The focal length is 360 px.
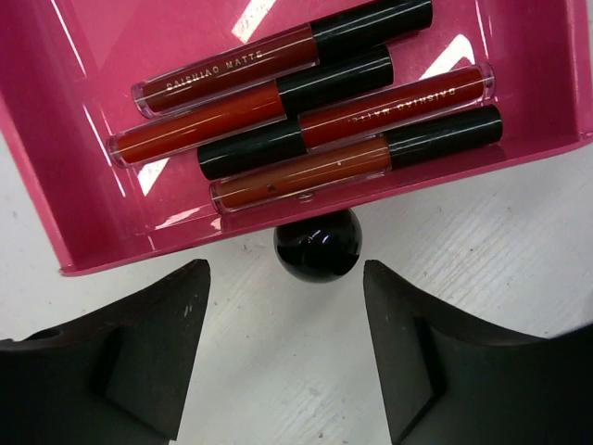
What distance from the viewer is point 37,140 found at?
116mm

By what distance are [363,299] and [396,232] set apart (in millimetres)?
48

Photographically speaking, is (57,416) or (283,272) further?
(283,272)

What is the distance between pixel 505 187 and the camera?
0.223 m

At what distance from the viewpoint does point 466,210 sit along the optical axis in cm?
22.6

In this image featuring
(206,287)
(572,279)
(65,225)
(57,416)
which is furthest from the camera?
(572,279)

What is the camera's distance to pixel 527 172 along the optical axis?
22.1cm

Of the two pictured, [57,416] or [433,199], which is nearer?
[57,416]

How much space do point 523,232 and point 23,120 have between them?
252 mm

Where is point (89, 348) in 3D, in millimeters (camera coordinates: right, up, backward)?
(-38, -22, -65)

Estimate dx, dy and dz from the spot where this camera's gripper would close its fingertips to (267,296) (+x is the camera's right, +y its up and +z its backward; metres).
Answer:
(-0.015, -0.029, -0.093)

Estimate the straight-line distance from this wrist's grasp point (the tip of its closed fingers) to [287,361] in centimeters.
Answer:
11.6

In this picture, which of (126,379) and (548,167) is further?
(548,167)

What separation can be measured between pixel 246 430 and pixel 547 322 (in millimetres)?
205

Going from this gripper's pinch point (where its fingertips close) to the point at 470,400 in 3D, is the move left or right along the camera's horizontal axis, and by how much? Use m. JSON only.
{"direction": "right", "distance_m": 0.034}

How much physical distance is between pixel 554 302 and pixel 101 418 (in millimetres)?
244

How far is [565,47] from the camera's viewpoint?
0.333 ft

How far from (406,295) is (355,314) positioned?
0.139 metres

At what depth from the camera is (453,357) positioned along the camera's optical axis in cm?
6.1

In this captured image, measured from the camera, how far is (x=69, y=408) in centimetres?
6.3

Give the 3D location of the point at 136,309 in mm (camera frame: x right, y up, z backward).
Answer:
(-41, -21, -91)

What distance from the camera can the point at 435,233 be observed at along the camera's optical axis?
0.228m

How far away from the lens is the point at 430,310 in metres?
0.090

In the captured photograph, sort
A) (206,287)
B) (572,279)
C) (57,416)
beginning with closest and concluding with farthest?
(57,416) → (206,287) → (572,279)

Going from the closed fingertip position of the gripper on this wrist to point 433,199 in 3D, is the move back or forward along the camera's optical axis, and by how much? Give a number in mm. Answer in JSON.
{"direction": "forward", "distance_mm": 79}

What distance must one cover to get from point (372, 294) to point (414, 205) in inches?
4.59

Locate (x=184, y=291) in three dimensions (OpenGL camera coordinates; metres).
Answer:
(-0.037, -0.021, -0.118)
